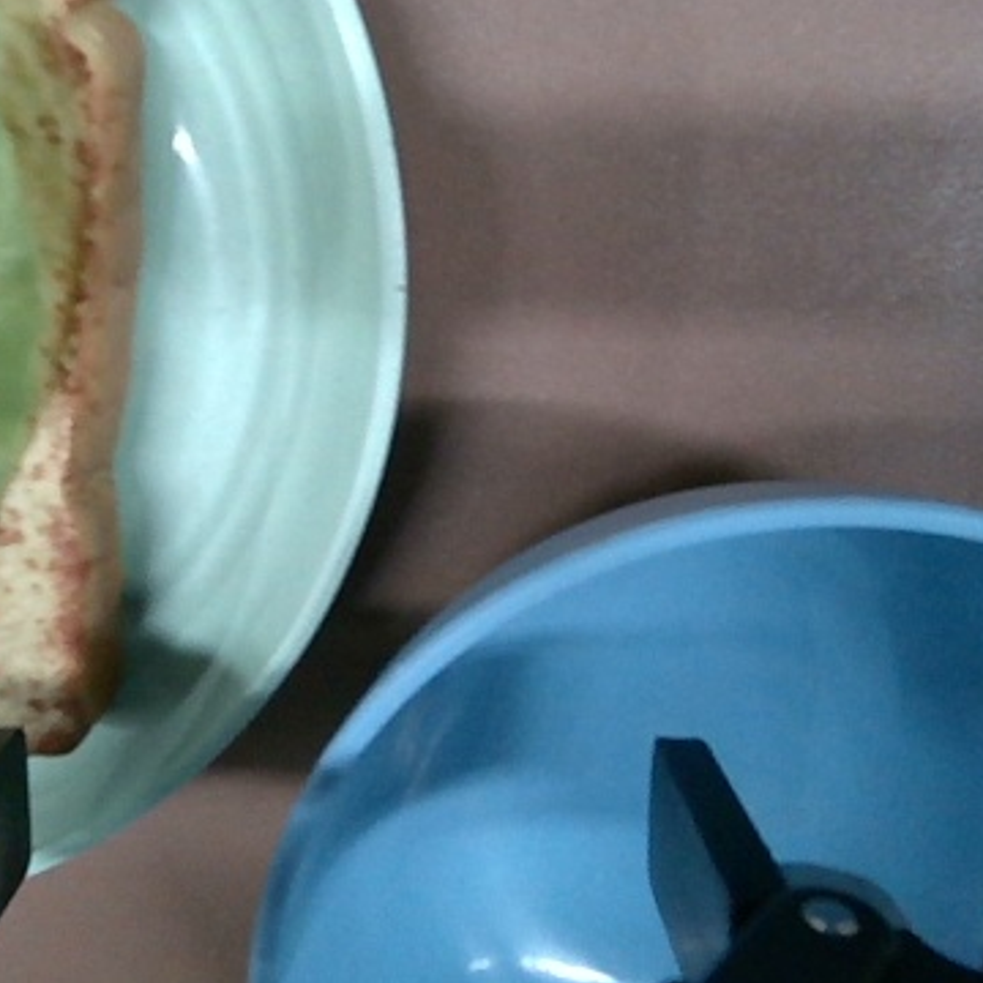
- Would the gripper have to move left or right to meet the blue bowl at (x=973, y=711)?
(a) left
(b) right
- b
